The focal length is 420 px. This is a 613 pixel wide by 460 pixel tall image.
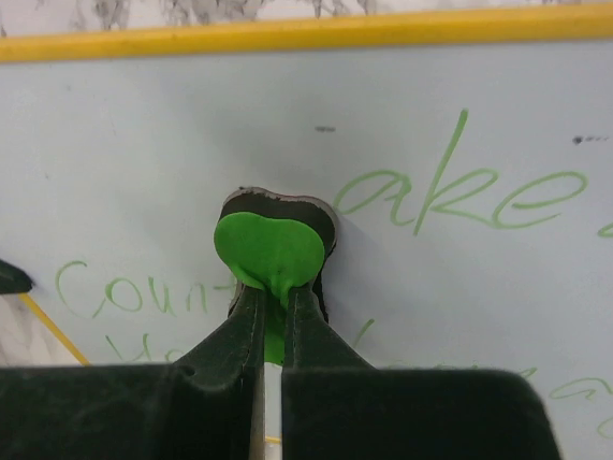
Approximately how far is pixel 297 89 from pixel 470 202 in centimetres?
6.3

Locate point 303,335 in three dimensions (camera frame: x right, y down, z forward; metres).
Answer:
(-0.001, 0.024, 0.094)

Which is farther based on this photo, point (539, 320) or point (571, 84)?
point (539, 320)

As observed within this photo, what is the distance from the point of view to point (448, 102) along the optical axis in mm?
113

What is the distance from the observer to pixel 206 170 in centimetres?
14.0

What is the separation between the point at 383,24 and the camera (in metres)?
0.10

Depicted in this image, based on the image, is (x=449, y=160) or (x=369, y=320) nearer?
(x=449, y=160)

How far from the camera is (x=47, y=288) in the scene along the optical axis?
215 mm

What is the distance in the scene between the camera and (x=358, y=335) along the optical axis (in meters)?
0.18

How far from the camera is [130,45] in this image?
0.385ft

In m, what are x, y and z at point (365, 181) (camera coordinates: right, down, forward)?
(0.018, -0.015, 0.132)

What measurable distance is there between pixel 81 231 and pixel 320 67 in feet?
0.41

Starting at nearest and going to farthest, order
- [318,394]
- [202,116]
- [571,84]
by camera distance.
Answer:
[318,394], [571,84], [202,116]

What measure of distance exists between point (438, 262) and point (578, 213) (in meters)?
0.04

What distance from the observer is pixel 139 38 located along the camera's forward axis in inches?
4.57

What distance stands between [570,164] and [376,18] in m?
0.07

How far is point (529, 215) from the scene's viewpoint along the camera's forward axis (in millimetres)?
131

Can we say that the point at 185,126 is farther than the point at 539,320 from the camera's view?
No

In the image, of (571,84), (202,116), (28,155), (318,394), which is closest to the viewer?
(318,394)

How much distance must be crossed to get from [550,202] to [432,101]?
0.05 meters

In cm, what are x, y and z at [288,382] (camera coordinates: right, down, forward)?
(-0.1, 1.2, 3.4)

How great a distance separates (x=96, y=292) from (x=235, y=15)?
0.26m

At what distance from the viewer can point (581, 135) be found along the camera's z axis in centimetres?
11.2
